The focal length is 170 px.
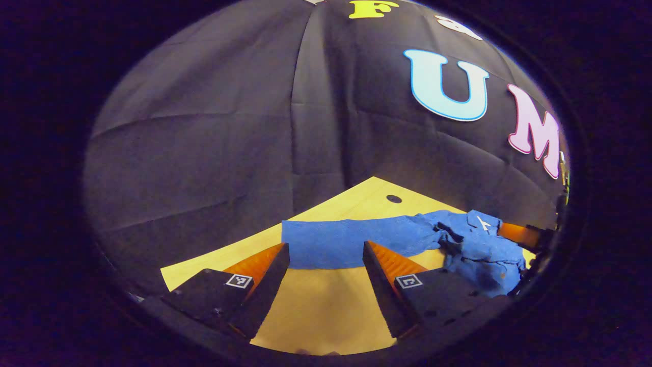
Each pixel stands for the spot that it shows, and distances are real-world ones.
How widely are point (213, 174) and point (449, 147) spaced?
81.8 centimetres

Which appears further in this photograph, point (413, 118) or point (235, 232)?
point (235, 232)

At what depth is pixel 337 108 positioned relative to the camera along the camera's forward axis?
60.2cm

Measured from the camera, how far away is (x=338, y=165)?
0.72 metres

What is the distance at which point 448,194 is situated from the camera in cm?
46.1

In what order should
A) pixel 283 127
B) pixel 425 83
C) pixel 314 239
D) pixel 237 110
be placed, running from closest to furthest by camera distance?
pixel 314 239, pixel 425 83, pixel 237 110, pixel 283 127

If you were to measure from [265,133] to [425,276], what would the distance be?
64.4 cm

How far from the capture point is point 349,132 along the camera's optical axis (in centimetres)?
62.3

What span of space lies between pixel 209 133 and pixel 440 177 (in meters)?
0.83

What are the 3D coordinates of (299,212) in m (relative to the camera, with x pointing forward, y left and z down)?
(0.783, 0.128, 0.133)

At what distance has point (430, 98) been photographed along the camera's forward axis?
1.194 ft

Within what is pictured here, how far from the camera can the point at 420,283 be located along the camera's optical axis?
0.211 ft

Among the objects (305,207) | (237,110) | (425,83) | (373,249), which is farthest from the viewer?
(305,207)

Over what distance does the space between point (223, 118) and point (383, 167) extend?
63.6 cm

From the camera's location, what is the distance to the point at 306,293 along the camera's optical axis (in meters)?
0.17

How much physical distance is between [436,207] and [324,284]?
45.0 cm

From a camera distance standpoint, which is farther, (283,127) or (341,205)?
(283,127)

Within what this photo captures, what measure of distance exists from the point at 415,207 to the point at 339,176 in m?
0.40

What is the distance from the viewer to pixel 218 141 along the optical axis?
1.516 feet

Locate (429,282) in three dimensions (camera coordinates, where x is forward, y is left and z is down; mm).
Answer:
(63, -59, 60)

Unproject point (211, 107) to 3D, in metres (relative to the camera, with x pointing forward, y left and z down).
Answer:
(0.395, 0.399, -0.322)

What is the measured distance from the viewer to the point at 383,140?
549mm

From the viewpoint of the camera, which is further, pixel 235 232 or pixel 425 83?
pixel 235 232
